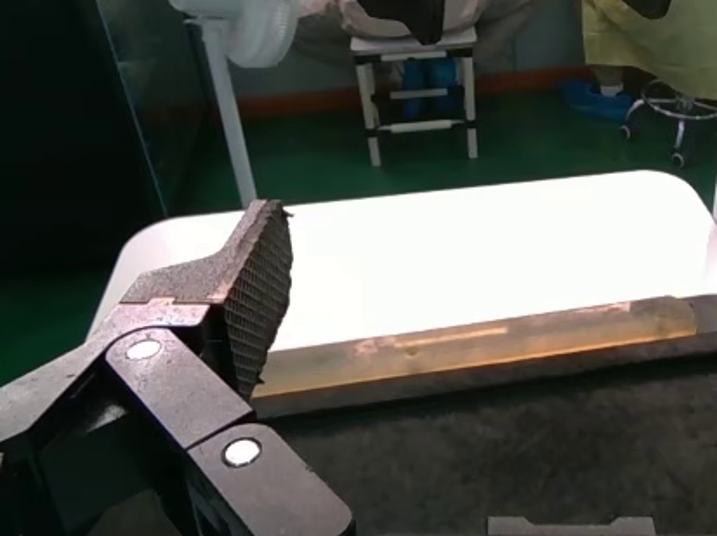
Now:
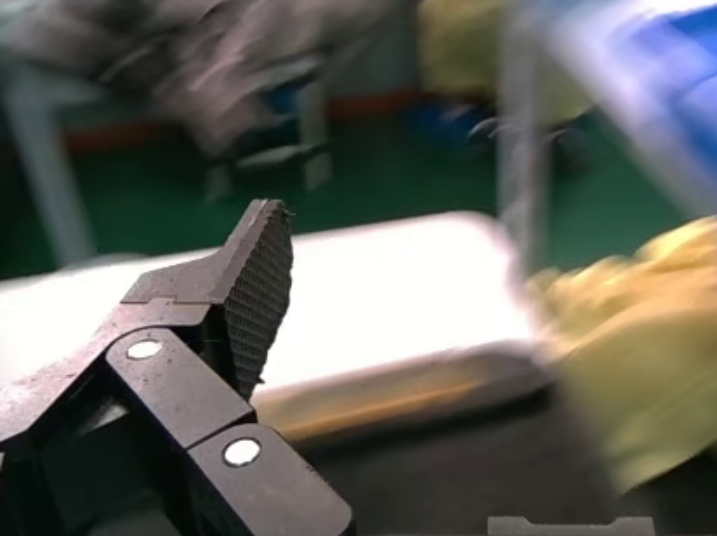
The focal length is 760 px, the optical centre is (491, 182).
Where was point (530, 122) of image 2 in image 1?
out of view
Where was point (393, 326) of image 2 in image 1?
[601, 269]
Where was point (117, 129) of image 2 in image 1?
[285, 97]
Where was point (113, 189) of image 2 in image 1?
[282, 153]
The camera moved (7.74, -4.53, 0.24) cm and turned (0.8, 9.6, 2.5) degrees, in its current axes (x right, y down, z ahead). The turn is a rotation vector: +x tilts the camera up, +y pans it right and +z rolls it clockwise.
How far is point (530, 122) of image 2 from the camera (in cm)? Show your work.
Match in image 1: out of view, so can't triangulate
Estimated depth ≈ 71.6 cm
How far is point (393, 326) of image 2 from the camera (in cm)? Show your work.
Match in image 1: (601, 269)
Lens distortion: small
Corrected for the turn = (601, 269) rotated by (-0.8, -9.6, -2.5) degrees = (477, 277)
Disparity in x = 477 − 393 = 84 px
Pixels from centre = 477 − 491 = -14 px
Depth = (focal length × move right − pixels from centre × move ahead) ÷ disparity = (760 × 7.74 − (-14) × 0.24) ÷ 84 = (5882.4 − (-3.36)) ÷ 84 = 5885.76 ÷ 84 = 70.1 cm
